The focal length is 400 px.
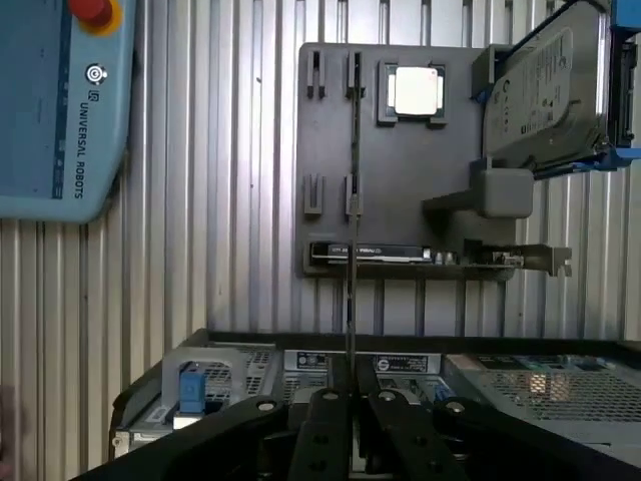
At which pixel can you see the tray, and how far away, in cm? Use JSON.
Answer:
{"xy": [402, 180], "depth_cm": 36.5}

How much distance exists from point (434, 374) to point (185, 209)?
10.84 inches

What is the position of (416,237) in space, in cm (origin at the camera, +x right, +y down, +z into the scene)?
(8.9, -0.7, 36.7)

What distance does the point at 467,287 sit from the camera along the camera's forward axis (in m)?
0.379

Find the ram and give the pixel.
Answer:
[351, 282]

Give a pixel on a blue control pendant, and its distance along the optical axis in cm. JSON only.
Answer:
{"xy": [60, 99], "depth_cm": 32.3}

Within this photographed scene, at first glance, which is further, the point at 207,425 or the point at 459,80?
the point at 459,80

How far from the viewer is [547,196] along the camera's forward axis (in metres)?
0.380

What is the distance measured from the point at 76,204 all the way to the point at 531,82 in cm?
37.0

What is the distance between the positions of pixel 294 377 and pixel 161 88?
11.47 inches

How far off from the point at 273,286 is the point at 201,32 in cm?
24.7

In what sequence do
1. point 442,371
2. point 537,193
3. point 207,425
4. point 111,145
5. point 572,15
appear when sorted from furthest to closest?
point 537,193 > point 442,371 > point 111,145 > point 572,15 > point 207,425

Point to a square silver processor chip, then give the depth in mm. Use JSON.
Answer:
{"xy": [416, 89], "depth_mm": 349}

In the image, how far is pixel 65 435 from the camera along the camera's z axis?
37.4 centimetres

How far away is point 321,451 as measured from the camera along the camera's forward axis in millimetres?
79

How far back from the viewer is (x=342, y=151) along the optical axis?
363 mm

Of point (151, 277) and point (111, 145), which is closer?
point (111, 145)

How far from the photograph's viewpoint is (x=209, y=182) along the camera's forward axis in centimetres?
36.9

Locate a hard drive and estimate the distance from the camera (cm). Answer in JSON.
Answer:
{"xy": [547, 85], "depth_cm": 26.6}

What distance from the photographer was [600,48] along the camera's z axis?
222mm

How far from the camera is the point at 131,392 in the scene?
0.708 feet

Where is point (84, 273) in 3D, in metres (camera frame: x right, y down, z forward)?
(-0.222, 0.027, 0.370)
